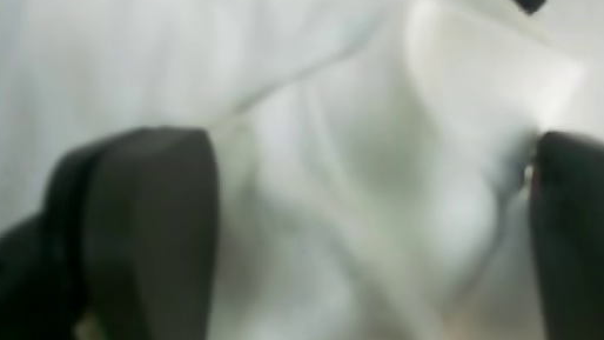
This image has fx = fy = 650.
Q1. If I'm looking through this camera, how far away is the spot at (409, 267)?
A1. about 4.0 in

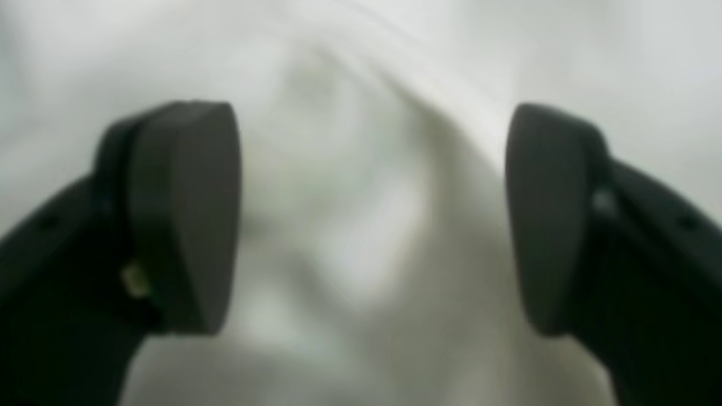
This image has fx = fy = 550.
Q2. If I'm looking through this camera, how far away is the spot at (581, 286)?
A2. about 3.2 in

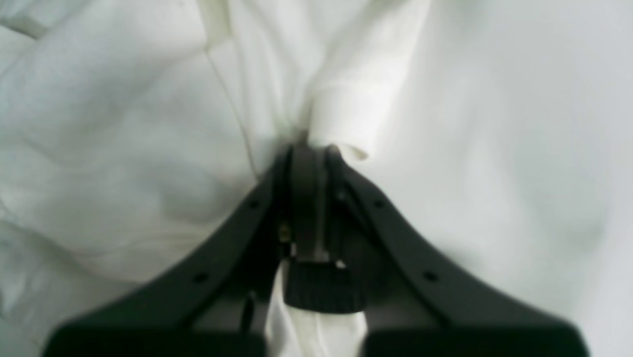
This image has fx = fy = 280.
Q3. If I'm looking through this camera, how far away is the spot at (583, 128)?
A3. about 5.4 in

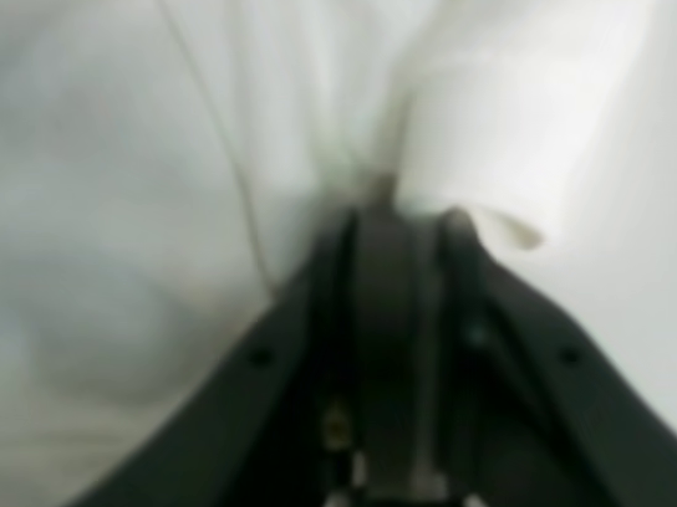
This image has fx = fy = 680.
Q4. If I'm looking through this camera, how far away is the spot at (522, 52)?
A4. about 4.7 in

